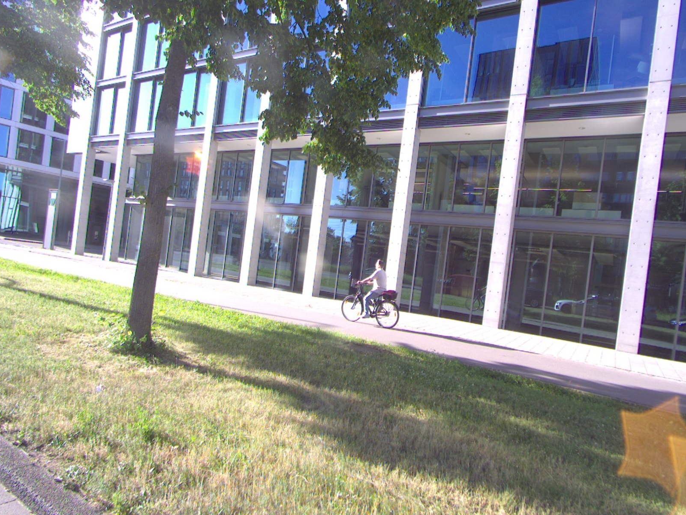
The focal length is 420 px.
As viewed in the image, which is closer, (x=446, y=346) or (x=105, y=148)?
(x=446, y=346)

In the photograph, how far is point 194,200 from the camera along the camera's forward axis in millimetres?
25108

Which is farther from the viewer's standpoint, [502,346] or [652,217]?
[652,217]

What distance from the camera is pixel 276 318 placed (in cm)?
1061

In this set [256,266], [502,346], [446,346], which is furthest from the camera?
[256,266]

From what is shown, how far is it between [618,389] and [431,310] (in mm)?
11444

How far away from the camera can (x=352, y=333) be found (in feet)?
32.6

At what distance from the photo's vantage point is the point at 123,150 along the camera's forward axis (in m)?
26.0

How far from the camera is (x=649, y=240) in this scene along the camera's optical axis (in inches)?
441

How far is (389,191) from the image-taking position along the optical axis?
3433 centimetres

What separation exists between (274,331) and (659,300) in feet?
38.4

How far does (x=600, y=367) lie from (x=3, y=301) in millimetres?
11779

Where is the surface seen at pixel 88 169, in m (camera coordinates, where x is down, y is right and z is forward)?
(-5.47, -16.50, 28.46)

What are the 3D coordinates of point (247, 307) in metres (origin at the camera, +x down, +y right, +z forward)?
(1.42, -2.79, 12.48)

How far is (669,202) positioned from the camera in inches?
882

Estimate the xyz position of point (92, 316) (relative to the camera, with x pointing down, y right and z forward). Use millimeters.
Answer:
(1001, -4386, 7610)

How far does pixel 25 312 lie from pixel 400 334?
24.5 ft

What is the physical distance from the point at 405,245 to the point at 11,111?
44.4 metres

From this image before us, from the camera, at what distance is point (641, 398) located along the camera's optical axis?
667 centimetres

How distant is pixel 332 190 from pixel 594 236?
9.89 m

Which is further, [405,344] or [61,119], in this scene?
[61,119]

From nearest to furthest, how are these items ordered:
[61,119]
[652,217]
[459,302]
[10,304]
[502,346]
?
1. [10,304]
2. [502,346]
3. [652,217]
4. [61,119]
5. [459,302]

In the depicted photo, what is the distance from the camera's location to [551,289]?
1424 cm
